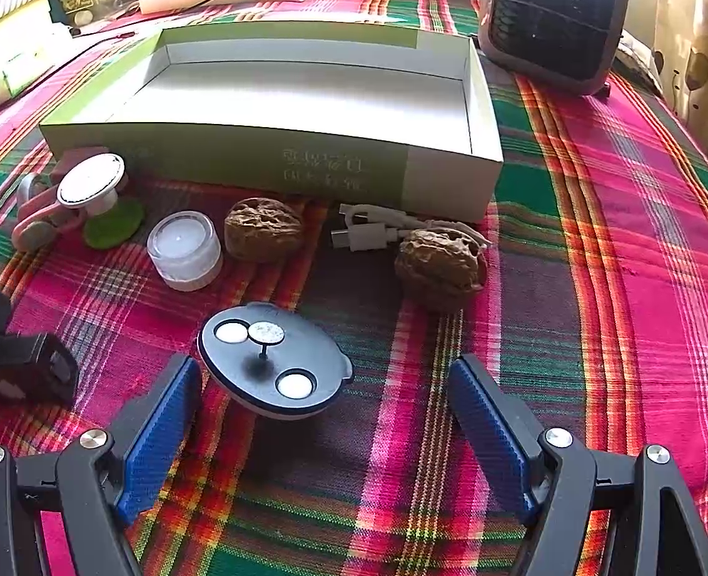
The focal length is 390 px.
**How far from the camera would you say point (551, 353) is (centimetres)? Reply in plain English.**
I'd say 13.0 cm.

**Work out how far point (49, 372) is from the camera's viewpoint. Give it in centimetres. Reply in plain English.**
The camera is 9.7 cm from point (49, 372).

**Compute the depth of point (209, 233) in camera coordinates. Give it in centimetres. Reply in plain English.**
13.3 cm from the camera.

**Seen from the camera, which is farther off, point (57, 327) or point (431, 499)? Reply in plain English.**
Point (57, 327), I'd say.

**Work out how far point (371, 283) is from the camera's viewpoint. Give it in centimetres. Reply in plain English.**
Around 14.5 cm.

